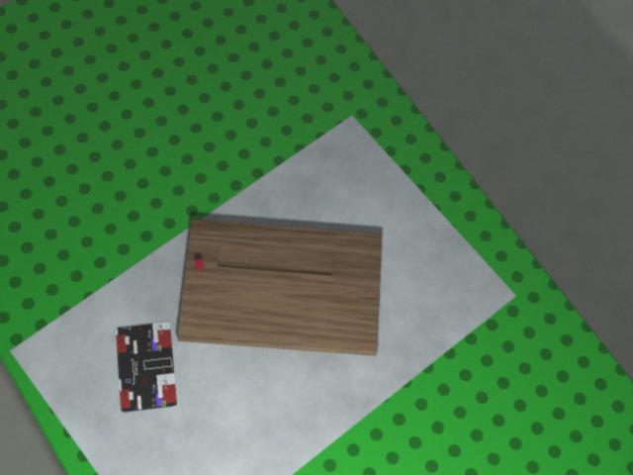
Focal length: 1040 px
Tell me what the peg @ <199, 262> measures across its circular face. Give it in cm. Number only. 0.8
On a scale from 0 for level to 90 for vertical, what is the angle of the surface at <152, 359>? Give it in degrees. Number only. 0
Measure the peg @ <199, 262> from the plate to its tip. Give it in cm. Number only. 1.0
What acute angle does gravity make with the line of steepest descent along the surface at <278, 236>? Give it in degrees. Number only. 90
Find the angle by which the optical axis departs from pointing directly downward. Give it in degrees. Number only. 23
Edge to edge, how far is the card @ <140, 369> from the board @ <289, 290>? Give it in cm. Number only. 0.6
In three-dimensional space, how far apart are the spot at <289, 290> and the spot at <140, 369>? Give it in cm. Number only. 16.6
